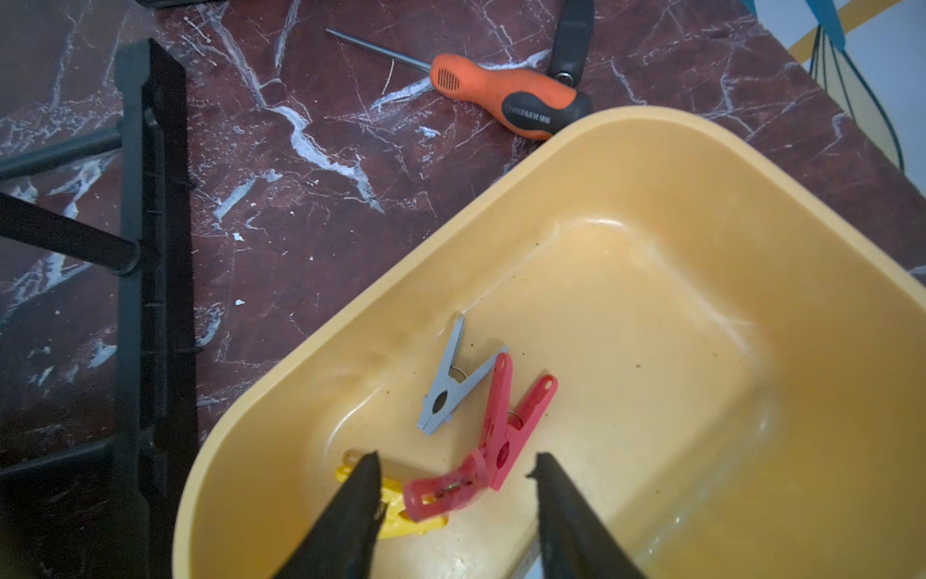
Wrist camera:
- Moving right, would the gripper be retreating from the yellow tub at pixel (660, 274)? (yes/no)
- No
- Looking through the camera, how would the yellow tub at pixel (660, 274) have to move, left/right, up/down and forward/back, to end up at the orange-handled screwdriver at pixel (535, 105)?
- Left: 6.4 centimetres, then up: 8.8 centimetres, then forward: 0.8 centimetres
